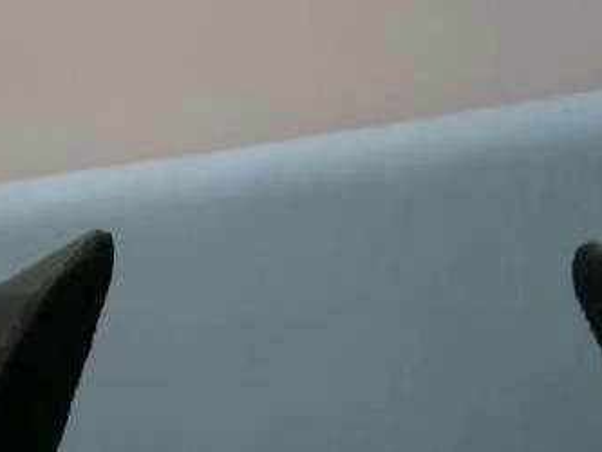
- Checking: how far is point <230, 281> from my camera right now?
- about 69.9 cm
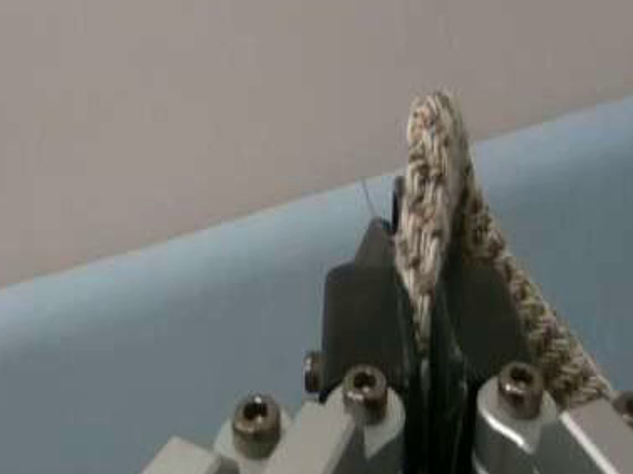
- Checking: how far is the pinched tweed hem at <436, 215> from my camera right now?
- about 12.4 cm
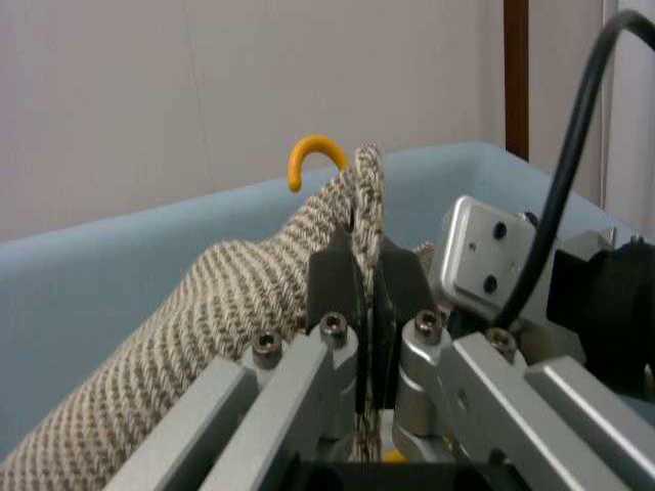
- Checking: how far is point <318, 33> from my camera right now?
- about 74.2 cm
